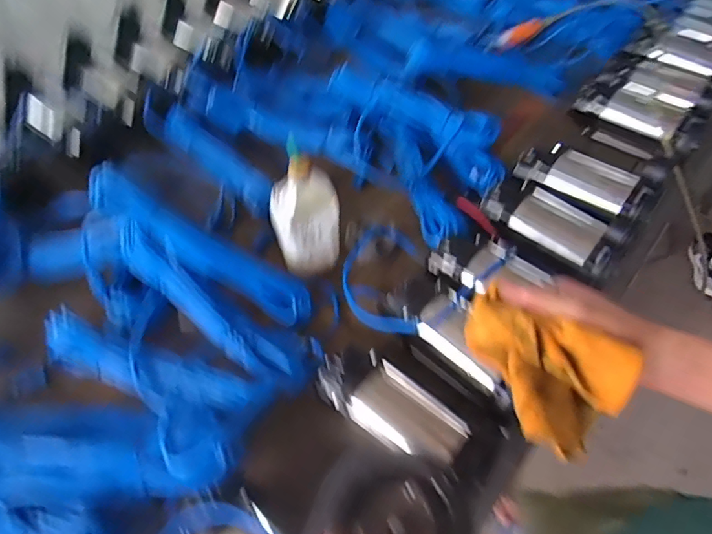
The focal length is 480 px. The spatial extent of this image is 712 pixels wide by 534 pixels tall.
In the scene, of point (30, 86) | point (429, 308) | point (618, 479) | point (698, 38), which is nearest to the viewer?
point (429, 308)

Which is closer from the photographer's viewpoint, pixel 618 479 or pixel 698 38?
pixel 698 38

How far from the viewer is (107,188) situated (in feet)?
2.274

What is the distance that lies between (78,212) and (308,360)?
0.492 m

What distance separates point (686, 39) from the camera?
3.840ft

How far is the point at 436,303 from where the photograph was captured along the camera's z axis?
720mm

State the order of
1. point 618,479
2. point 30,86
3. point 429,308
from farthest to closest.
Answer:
point 618,479
point 30,86
point 429,308

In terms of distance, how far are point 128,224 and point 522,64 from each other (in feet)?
2.986

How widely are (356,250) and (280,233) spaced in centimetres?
14.0

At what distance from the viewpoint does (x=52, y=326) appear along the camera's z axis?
2.315ft

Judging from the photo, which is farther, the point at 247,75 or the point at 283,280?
the point at 247,75

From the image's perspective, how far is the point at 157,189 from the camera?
920 mm

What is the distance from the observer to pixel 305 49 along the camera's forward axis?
1141 millimetres

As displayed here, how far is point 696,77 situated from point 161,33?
4.063 feet

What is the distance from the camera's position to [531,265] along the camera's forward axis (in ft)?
2.406

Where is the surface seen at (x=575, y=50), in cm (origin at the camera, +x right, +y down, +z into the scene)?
(56.5, -55.6, 124.0)

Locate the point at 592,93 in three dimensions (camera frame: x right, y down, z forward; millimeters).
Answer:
(493, -362, 1008)

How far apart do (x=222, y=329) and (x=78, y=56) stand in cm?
75.1

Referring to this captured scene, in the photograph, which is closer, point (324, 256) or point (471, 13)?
point (324, 256)

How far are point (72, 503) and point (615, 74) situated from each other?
1.232 meters

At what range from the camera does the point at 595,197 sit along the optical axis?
0.845 metres

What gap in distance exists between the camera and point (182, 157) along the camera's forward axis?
37.89 inches

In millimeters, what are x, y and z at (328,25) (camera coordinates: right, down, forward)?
(-66, -573, 1148)
